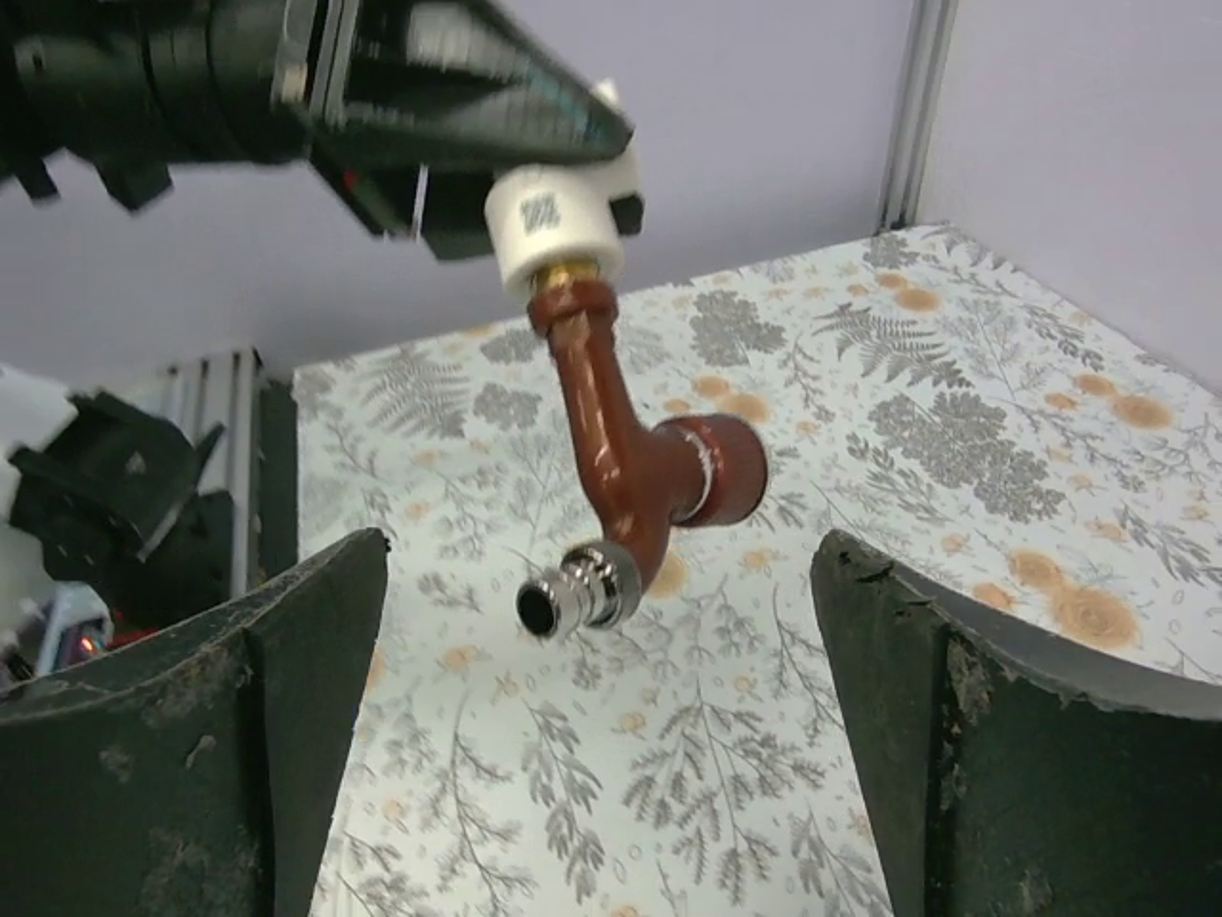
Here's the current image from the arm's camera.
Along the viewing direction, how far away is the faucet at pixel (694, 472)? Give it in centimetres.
About 22 centimetres

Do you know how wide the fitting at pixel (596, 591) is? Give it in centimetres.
About 2 centimetres

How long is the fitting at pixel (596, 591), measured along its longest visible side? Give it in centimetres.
About 3 centimetres

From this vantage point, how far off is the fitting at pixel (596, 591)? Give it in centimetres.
About 18 centimetres

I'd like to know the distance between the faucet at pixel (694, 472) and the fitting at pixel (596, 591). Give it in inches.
About 2 inches

